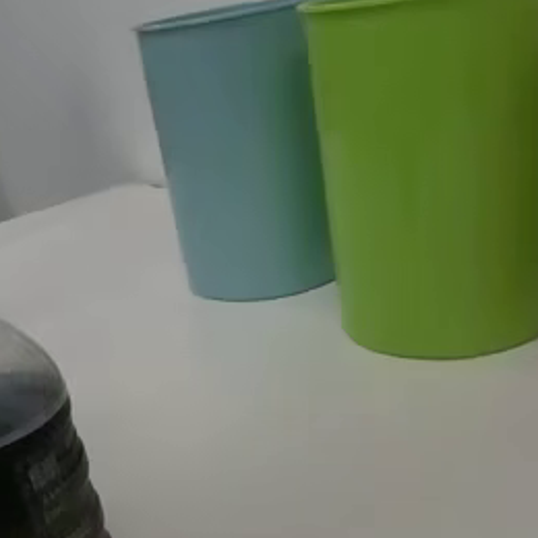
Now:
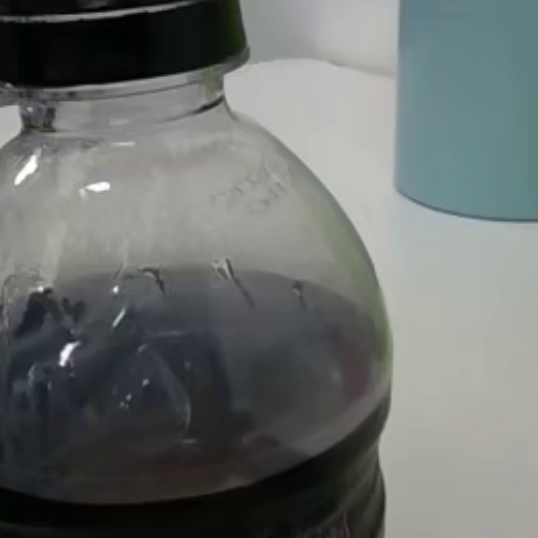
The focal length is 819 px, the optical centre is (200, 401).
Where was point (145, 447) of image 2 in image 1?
out of view
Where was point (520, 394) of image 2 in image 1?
[247, 414]
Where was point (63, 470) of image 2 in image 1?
out of view
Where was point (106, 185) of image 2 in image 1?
out of view
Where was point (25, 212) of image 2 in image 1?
out of view
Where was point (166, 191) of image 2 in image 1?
out of view
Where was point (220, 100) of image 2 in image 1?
out of view
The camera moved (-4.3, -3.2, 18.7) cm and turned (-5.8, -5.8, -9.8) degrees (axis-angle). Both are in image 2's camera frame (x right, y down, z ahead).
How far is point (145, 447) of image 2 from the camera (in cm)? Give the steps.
Match in image 1: out of view, so can't triangulate
Estimated depth ≈ 9.4 cm
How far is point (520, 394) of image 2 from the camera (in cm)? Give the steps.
Match in image 1: (247, 414)
Lens distortion: small
Corrected for the turn = (247, 414) rotated by (5.8, 5.8, 9.8) degrees = (335, 346)
Disparity in x = 335 − 520 = -185 px
Pixels from centre = 335 − 200 = 135 px
Depth = (focal length × move right − pixels from centre × move ahead) ÷ disparity = (819 × (-4.3) − 135 × 18.7) ÷ (-185) = (-3521.7 − 2524.5) ÷ (-185) = -6046.2 ÷ (-185) = 32.7 cm
